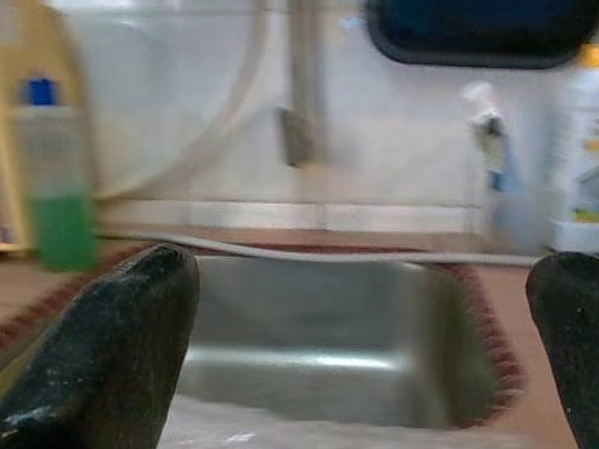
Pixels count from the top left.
### depth from camera for the point at (85,297)
A rough figure will do.
about 7 centimeters

### Farther one, the point at (314,378) or the point at (49,132)?
the point at (314,378)

### Please tell me the depth of the point at (390,274) as seen from the camera. A rough figure will do.
about 59 centimeters

### Is the point at (325,378) nearer than 20 centimeters to the camera or not? Write 1 for yes and 0 for no.
0

